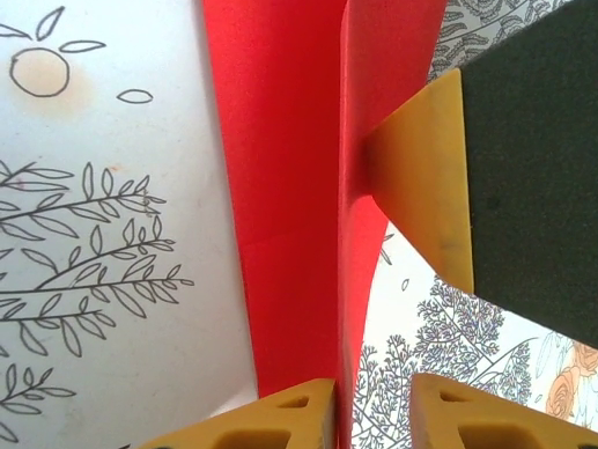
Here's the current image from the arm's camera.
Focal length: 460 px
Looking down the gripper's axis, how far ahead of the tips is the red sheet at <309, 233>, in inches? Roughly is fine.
1in
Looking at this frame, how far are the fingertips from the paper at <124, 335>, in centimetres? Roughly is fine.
5cm
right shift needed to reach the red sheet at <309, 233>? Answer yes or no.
no
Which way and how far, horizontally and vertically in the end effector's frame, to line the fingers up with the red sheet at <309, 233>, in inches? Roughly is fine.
left by 1in, up by 1in
